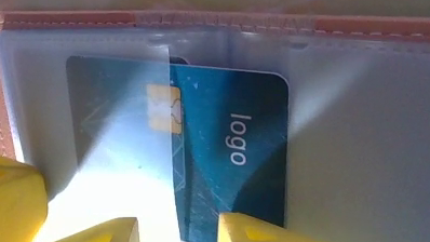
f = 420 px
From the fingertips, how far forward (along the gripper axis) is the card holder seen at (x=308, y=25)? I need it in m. Roughly 0.010 m ahead of the tips.
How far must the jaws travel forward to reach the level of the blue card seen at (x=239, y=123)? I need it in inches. The blue card seen at (x=239, y=123): 0.3 in.
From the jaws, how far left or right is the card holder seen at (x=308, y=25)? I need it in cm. About 2.5 cm right.
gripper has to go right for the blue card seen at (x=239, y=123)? yes
